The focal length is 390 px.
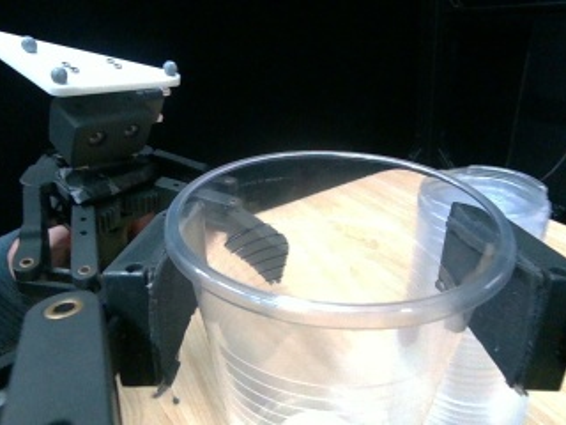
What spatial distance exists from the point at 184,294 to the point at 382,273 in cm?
6.6

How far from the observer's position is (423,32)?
1.213m

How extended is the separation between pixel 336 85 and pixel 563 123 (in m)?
0.751

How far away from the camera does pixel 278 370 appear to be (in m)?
0.066

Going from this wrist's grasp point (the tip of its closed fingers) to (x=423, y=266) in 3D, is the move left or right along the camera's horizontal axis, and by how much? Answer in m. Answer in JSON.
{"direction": "right", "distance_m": 0.029}

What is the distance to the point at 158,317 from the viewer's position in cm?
7.1

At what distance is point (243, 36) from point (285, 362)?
3.107ft

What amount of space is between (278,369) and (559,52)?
143.4cm

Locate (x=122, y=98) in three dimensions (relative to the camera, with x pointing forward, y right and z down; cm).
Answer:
(19.5, -8.1, -5.8)

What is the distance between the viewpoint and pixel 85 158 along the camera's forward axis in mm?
197

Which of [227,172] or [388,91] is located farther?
[388,91]

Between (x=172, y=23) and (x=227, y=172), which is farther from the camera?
(x=172, y=23)

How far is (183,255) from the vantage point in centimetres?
6.7

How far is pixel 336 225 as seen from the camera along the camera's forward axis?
0.417 feet

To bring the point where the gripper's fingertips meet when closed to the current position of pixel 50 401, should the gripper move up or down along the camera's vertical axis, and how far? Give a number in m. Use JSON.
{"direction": "down", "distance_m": 0.017}

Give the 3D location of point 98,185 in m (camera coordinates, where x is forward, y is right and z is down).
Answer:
(0.194, -0.093, -0.014)

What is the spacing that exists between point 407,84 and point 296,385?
4.365 feet

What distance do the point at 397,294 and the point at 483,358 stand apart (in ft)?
0.271

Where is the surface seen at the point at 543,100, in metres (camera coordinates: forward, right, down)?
(1.207, 0.830, -0.357)

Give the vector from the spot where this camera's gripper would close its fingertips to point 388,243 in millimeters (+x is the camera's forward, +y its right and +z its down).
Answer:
(7, 23, 3)

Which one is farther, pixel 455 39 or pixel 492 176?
pixel 455 39

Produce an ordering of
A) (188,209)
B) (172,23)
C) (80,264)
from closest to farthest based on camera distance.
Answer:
(188,209), (80,264), (172,23)

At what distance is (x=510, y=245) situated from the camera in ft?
0.235

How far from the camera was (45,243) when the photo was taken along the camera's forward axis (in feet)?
0.554

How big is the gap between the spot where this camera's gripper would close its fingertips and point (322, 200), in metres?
0.016

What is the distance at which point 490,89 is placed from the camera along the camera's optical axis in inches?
50.18

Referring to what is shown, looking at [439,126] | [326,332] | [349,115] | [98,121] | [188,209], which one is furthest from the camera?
[439,126]
